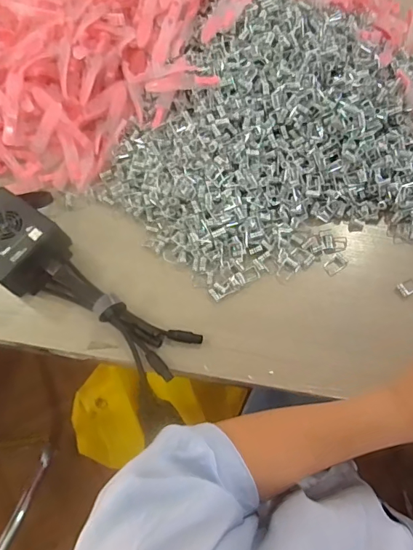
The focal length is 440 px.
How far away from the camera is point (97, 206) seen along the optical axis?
0.491 m

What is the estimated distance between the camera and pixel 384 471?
890mm

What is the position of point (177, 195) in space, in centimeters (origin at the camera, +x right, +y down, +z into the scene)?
(-2.6, -8.0, 46.3)

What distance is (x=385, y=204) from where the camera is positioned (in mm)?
439

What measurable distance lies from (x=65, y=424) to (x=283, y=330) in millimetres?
874

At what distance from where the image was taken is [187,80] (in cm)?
47.9

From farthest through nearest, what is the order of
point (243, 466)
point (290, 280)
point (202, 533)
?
point (290, 280), point (243, 466), point (202, 533)

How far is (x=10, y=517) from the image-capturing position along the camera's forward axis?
1.067 meters

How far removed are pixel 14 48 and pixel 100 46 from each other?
0.282 ft

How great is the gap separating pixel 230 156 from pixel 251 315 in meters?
0.164

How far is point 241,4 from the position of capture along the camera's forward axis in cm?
48.6

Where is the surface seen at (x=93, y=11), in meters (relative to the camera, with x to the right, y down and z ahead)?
(-0.115, -0.279, 0.507)

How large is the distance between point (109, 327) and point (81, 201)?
5.74 inches

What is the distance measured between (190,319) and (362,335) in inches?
6.60

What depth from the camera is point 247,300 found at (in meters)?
0.430

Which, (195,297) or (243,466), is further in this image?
(195,297)

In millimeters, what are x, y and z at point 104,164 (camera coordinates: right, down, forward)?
(-106, -118, 503)

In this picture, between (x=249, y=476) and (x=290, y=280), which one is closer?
(x=249, y=476)

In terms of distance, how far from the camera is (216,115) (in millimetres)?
470

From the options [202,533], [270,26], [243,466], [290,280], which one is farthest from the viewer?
[270,26]

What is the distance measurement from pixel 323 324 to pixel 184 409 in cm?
62.5

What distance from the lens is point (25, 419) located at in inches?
43.73

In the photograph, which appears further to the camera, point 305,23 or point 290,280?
point 305,23
